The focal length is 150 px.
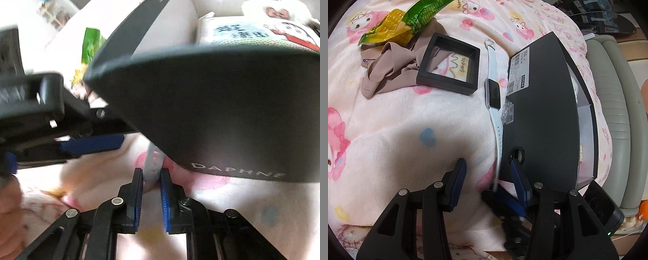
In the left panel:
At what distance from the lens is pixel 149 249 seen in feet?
0.28

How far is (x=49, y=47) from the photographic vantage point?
693mm

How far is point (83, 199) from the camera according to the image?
0.436 ft

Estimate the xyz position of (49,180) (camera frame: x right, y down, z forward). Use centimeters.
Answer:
(-16.3, 7.4, 17.0)

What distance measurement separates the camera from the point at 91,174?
5.61 inches

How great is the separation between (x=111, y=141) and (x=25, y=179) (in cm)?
26.1

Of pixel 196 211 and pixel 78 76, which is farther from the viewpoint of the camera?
pixel 78 76

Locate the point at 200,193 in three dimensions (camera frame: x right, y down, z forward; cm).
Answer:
(2.9, 4.5, 9.7)

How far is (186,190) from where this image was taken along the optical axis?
10.3cm

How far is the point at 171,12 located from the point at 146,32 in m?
0.05

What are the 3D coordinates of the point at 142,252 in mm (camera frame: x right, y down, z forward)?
(-12, 92, 85)

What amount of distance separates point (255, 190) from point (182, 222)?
0.178ft

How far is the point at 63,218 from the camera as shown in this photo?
0.06 meters

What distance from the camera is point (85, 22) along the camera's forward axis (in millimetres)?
540

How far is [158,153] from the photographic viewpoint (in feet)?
0.36

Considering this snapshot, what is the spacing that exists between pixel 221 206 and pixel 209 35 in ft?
0.50

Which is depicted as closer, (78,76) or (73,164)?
(73,164)

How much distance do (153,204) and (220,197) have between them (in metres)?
0.05

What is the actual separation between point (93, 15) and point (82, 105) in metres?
0.78

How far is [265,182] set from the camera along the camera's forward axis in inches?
3.13

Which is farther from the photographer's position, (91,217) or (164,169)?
(164,169)

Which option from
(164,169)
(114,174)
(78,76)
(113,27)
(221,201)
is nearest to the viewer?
(221,201)

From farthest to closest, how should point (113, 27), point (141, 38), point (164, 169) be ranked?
point (113, 27) → point (164, 169) → point (141, 38)
